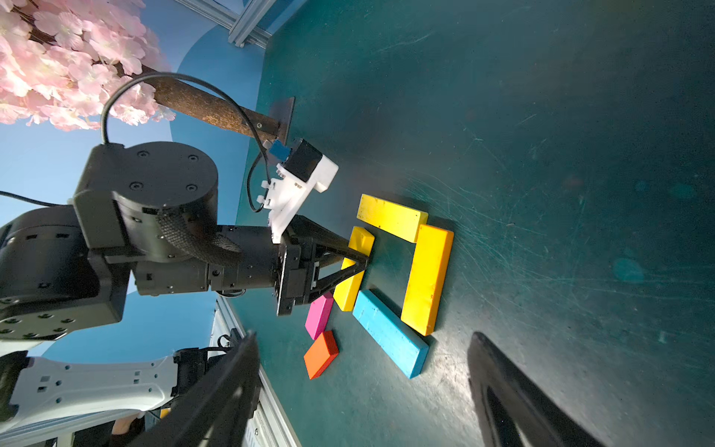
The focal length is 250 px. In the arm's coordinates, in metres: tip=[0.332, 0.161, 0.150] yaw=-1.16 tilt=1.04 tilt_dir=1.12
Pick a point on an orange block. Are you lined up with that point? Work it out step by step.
Orange block: at (324, 351)
Where the gripper would land if lowered vertically: (500, 323)
Offset right in the image ~ -0.212 m
Offset up in the image ~ -0.052 m
Image right, in the arm's axes = (cos(yaw), sin(yaw)) = (cos(-1.16), sin(-1.16)) = (0.399, -0.917)
Image up, in the arm's axes = (-sin(yaw), cos(yaw)) = (0.917, 0.399)
Move = offset right * image right + offset up * image up = -0.212 * (0.399, -0.917) + (-0.052) * (0.917, 0.399) = (-0.132, 0.174) m
Target = tip + move = (0.332, 0.161) + (-0.132, 0.174) = (0.200, 0.335) m
Distance to move = sqrt((-0.132)**2 + 0.174**2) = 0.218 m
Lined up (within 0.02 m)? 0.218 >= 0.02, so no
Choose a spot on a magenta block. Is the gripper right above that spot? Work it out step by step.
Magenta block: at (311, 323)
Where the gripper would land if lowered vertically: (500, 323)
Offset right in the image ~ -0.246 m
Offset up in the image ~ -0.024 m
Image right, in the arm's axes = (cos(yaw), sin(yaw)) = (cos(-1.16), sin(-1.16)) = (0.399, -0.917)
Image up, in the arm's axes = (-sin(yaw), cos(yaw)) = (0.917, 0.399)
Move = offset right * image right + offset up * image up = -0.246 * (0.399, -0.917) + (-0.024) * (0.917, 0.399) = (-0.120, 0.216) m
Target = tip + move = (0.332, 0.161) + (-0.120, 0.216) = (0.212, 0.377) m
Distance to move = sqrt((-0.120)**2 + 0.216**2) = 0.247 m
Lined up (within 0.02 m)? 0.247 >= 0.02, so no
